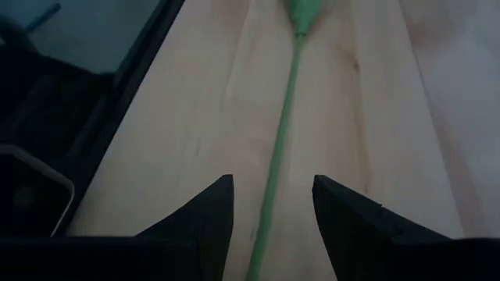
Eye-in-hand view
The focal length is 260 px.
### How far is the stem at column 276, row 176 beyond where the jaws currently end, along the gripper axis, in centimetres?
About 2.7 centimetres

